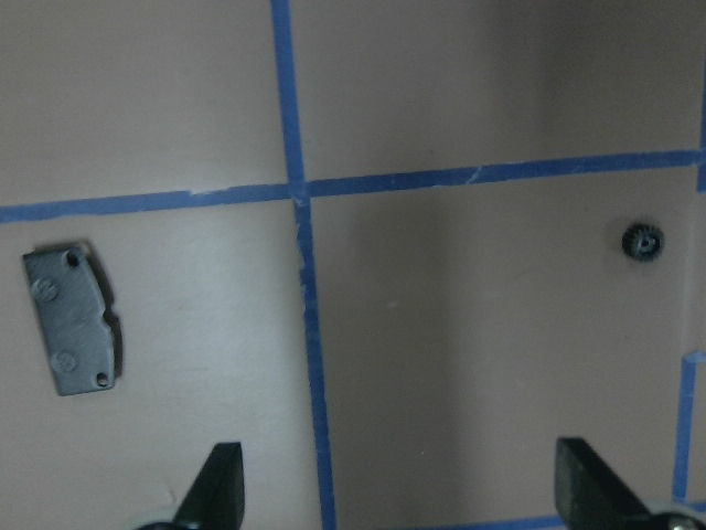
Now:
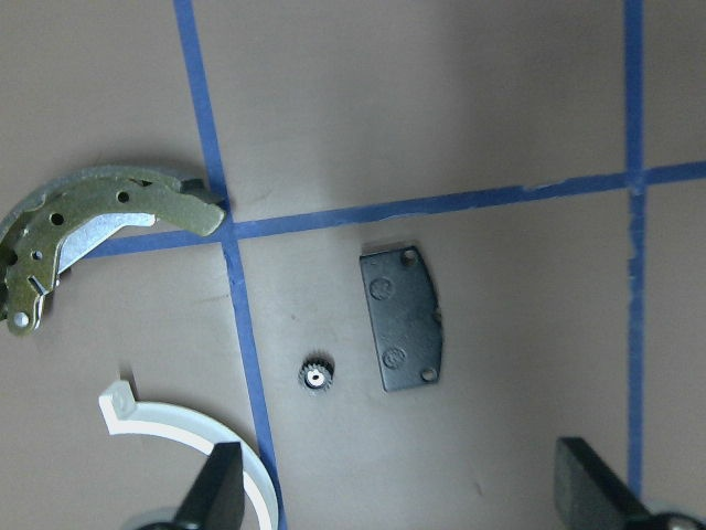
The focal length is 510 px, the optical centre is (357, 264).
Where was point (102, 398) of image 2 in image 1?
out of view
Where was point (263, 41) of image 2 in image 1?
out of view
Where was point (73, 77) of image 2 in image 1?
out of view
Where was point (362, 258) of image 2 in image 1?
[26, 258]
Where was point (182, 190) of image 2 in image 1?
out of view
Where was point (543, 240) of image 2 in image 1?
[221, 247]
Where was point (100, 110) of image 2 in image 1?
out of view
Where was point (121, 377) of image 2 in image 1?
out of view
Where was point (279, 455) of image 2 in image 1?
out of view
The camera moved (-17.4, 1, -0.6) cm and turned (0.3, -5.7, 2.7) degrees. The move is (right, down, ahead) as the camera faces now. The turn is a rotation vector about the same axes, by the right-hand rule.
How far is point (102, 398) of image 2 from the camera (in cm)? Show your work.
Same point in image 1: out of view, so can't triangulate
Estimated depth ≈ 34.6 cm
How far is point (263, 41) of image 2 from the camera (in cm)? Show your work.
Same point in image 1: out of view, so can't triangulate
Estimated depth ≈ 31.1 cm
